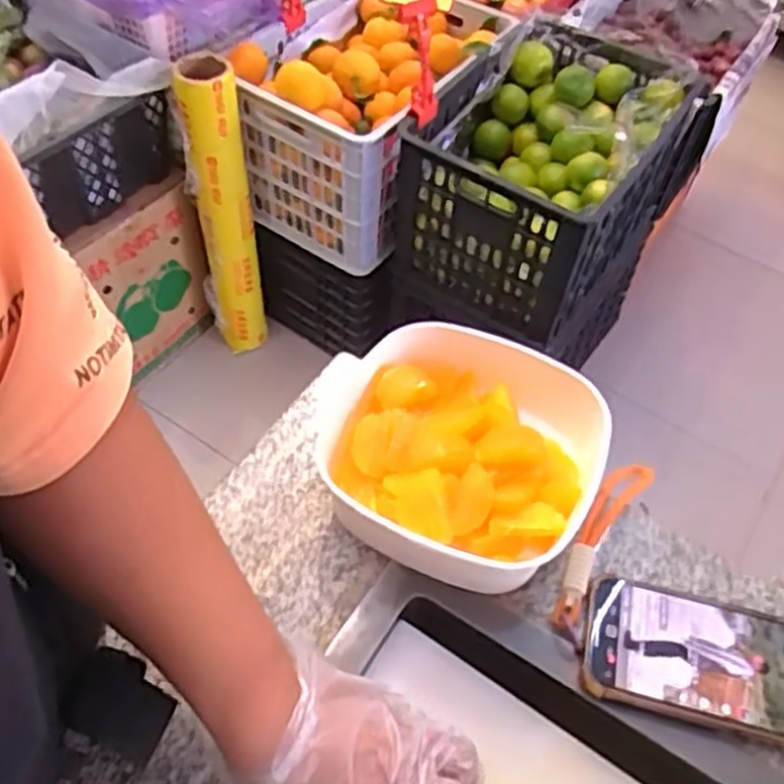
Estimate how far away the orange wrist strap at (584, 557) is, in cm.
50.9
